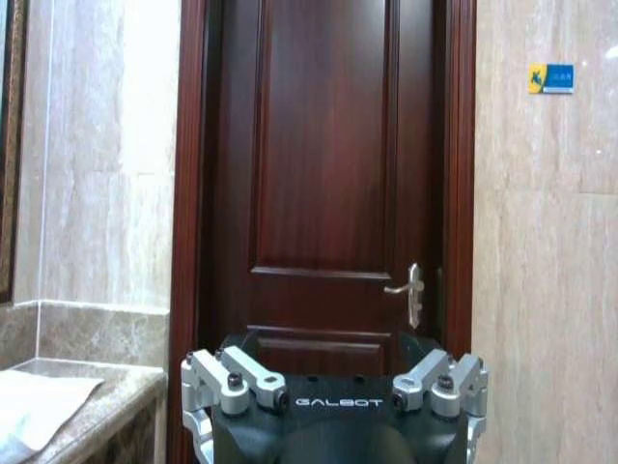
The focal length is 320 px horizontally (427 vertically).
- Find the distance between pixel x=393, y=220 and the camera. Measure in centimetres. Number only.
= 97.2
- How distant is pixel x=497, y=184 from pixel x=25, y=90? Measure in centimetres. Number only.
= 128.4
- does pixel x=152, y=399 sit further than 50 centimetres away from the lens
Write 1 for yes and 0 for no.
= 1
- Measure how far pixel x=152, y=399 and pixel x=393, y=220 are from each other. Measure in centimetres. Number only.
= 76.3
- In this picture, how far from the camera is pixel x=25, y=90? Measure in centimetres. Number only.
= 84.1
